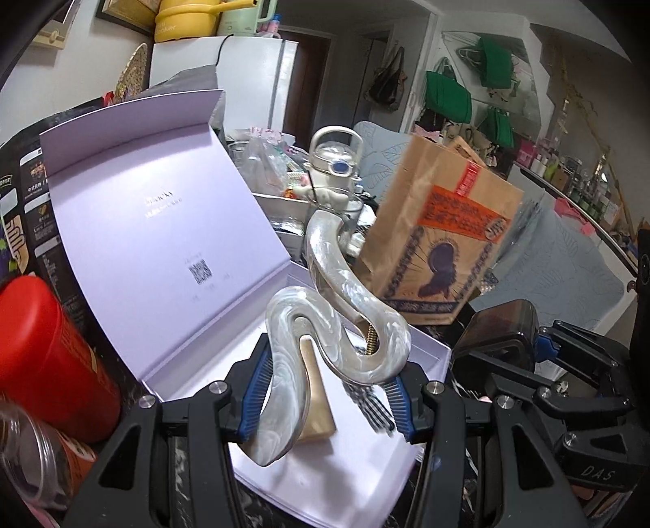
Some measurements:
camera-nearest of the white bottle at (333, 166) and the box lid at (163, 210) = box lid
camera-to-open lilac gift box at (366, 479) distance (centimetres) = 17.5
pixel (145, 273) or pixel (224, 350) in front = pixel (145, 273)
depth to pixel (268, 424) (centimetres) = 8.0
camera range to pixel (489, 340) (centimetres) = 9.0
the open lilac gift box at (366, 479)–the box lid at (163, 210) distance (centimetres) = 32.6
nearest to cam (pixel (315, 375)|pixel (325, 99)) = pixel (315, 375)
